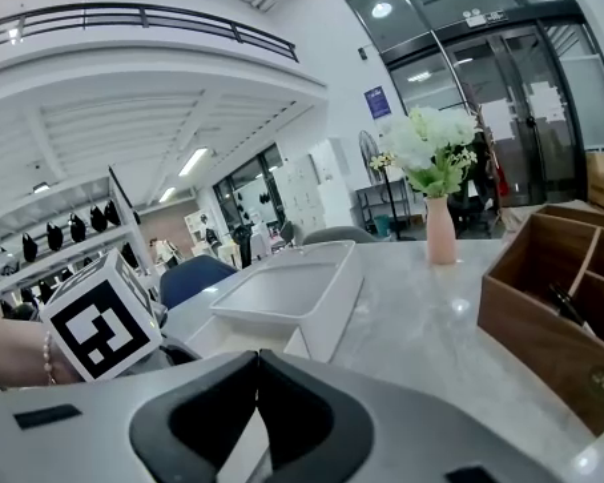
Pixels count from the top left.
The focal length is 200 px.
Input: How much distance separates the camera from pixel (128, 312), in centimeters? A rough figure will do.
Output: 9
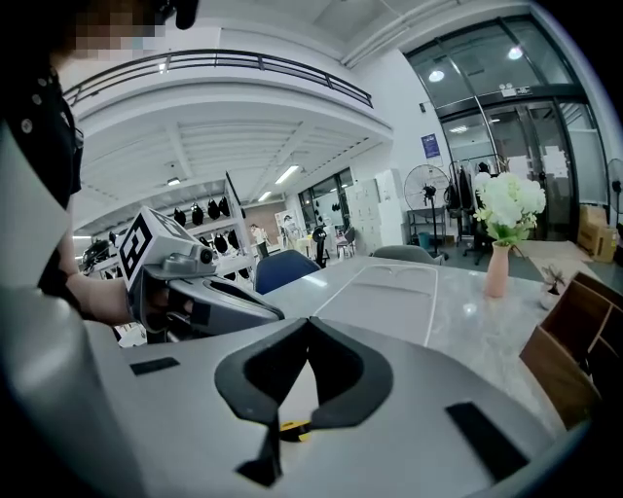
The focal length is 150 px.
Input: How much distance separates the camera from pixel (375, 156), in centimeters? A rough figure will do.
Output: 310
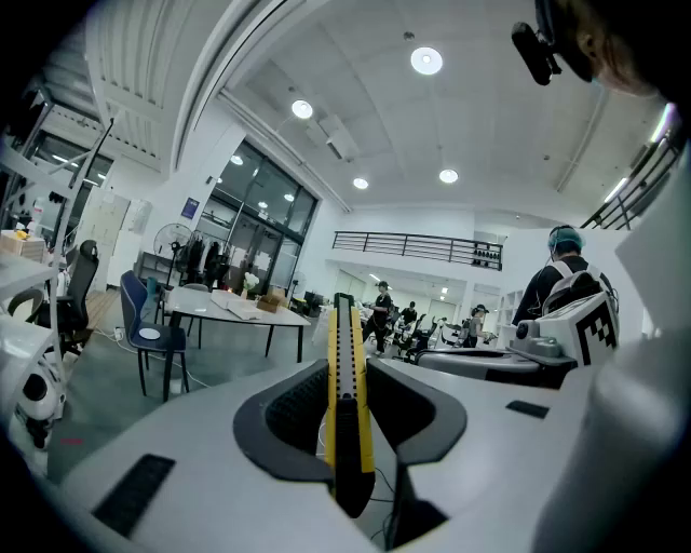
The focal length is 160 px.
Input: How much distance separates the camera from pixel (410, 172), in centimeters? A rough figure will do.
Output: 463
